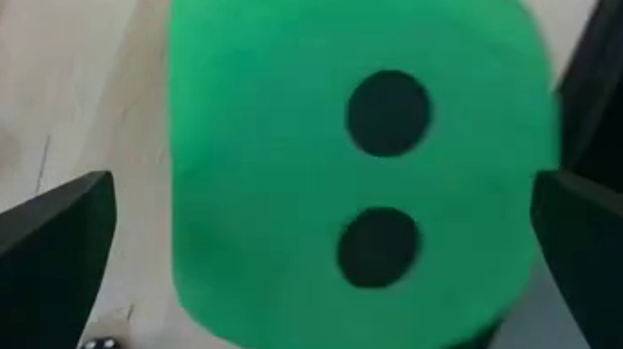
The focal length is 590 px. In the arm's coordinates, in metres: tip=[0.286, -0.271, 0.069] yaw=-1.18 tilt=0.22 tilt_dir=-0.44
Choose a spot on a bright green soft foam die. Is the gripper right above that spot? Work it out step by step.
Bright green soft foam die: at (364, 126)
Going straight down, the gripper lands at: (329, 191)
Offset right in the picture ≈ 0.006 m
Offset up in the picture ≈ 0.013 m
Picture right, in the arm's axes = (cos(yaw), sin(yaw)) = (cos(-1.18), sin(-1.18)) = (0.381, -0.925)
Picture up, in the arm's axes = (-sin(yaw), cos(yaw)) = (0.925, 0.381)
Move = offset right × picture right + offset up × picture up = 0.006 × (0.381, -0.925) + 0.013 × (0.925, 0.381) = (0.014, -0.001) m
New position = tip + move = (0.286, -0.271) + (0.014, -0.001) = (0.300, -0.272) m
Length of the move = √(0.014² + (-0.001)²) = 0.014 m
Lined up (within 0.02 m)? 0.014 < 0.02, so yes
